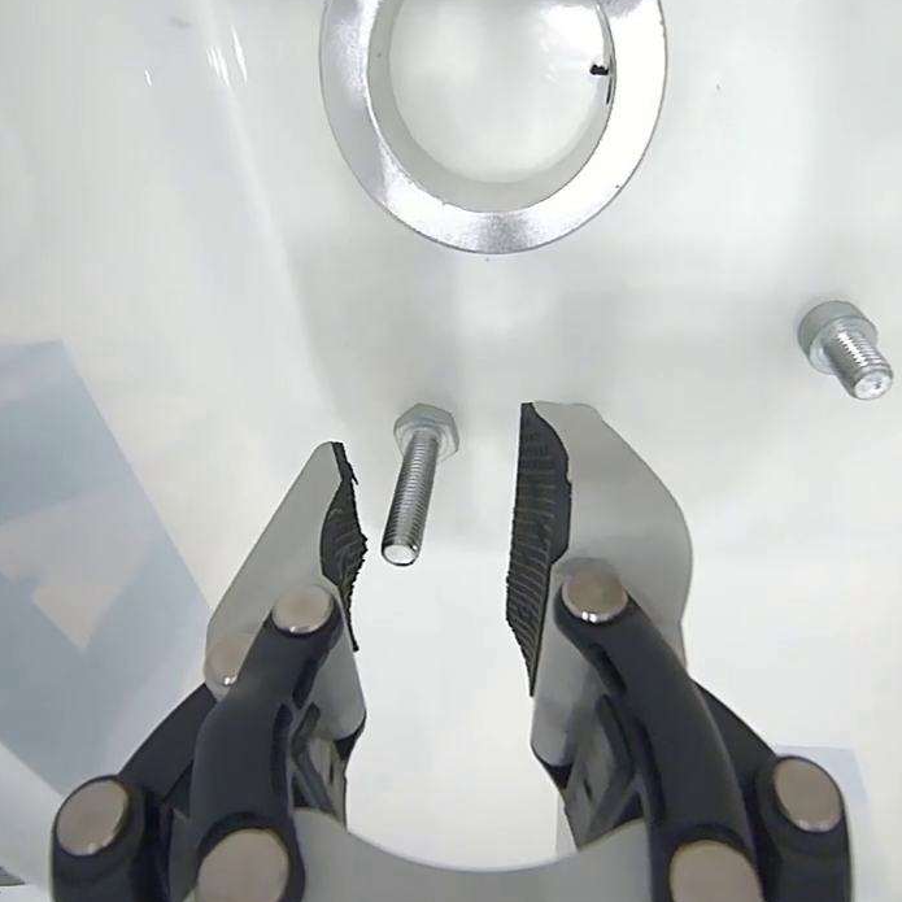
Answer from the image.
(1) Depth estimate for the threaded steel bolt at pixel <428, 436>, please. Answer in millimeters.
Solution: 141
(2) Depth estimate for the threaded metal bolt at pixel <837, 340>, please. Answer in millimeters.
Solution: 110
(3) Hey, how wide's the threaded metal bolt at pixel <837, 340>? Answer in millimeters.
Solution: 13
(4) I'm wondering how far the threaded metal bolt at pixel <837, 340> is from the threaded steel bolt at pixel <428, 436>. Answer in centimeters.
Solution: 8.5
